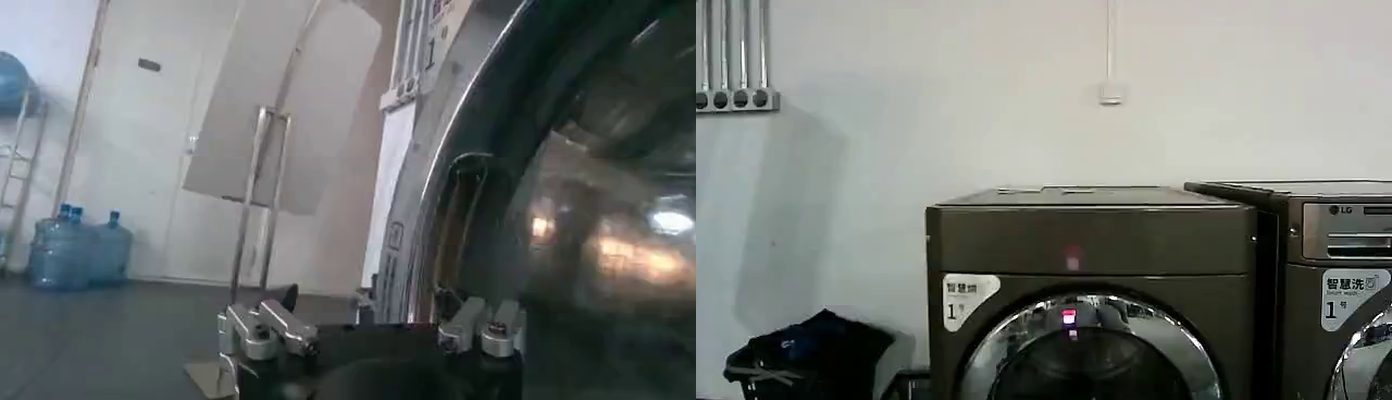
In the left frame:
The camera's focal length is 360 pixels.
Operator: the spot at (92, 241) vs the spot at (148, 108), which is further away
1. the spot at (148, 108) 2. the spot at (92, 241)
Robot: 1
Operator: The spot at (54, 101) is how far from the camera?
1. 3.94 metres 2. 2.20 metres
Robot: 2
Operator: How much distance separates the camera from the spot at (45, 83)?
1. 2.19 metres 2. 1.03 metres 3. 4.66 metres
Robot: 1
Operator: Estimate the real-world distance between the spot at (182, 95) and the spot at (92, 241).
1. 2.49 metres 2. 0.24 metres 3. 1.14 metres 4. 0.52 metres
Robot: 3
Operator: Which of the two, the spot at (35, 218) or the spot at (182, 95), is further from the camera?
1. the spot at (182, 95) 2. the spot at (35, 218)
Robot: 1
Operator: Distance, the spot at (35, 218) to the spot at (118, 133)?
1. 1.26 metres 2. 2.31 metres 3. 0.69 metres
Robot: 3
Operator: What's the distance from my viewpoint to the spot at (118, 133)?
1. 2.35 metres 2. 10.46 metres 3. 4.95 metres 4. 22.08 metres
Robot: 1
